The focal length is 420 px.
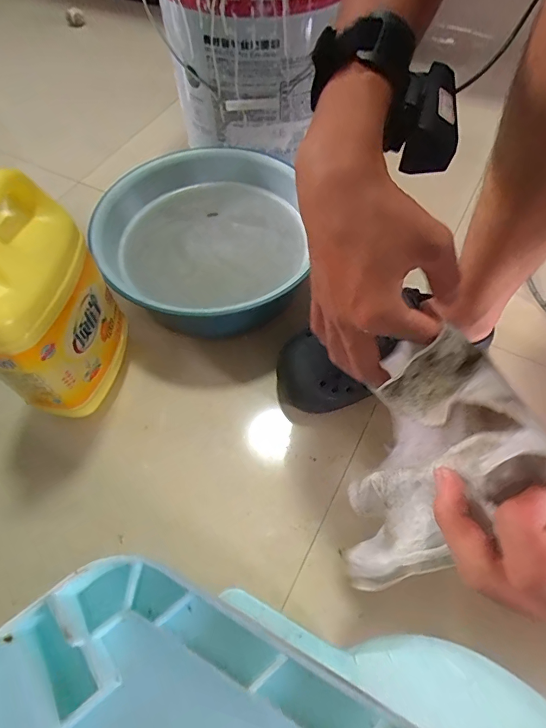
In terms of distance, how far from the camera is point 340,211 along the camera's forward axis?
0.24 m

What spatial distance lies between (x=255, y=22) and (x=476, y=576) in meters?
0.61

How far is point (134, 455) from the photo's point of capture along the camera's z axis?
1.564ft

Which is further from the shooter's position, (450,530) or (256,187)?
(256,187)

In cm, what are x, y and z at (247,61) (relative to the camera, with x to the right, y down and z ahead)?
(-3.3, -39.0, 54.0)

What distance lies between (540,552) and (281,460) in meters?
0.33

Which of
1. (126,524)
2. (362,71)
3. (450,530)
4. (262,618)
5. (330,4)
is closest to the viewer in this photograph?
(450,530)

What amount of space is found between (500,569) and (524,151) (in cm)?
25.6

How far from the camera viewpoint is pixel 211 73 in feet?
1.85

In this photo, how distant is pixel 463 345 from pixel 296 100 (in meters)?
0.49

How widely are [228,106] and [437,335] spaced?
501 mm

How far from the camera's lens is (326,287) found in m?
0.28

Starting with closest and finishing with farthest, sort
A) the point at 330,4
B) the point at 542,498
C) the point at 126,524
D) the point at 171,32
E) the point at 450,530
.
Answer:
the point at 542,498 → the point at 450,530 → the point at 126,524 → the point at 330,4 → the point at 171,32

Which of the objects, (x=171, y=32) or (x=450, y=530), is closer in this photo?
(x=450, y=530)

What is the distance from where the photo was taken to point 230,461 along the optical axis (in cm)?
47.6

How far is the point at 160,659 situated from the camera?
101mm

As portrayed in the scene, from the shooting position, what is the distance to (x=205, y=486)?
0.46 m

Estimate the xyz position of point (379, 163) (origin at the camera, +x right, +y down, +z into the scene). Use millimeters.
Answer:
(60, -114, 238)

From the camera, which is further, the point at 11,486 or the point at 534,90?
the point at 11,486

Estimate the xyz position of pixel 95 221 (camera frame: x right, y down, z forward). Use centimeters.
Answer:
(-23.0, -18.4, 54.1)

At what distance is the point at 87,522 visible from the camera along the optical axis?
439 mm

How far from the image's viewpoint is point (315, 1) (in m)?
0.51

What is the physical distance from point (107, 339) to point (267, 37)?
42.0cm
